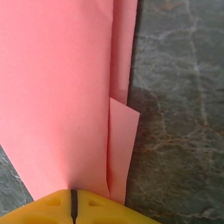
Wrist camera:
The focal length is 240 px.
Question: Would a move to the left bring the gripper in line with the paper seen at (45,70)? Reply YES or NO.
Answer: YES

Question: how much further does the gripper need to advance to be level with the paper seen at (45,70)
Answer: approximately 0.9 cm

Question: Am I supposed to move up or down in my camera frame to point at the paper seen at (45,70)?
Answer: up

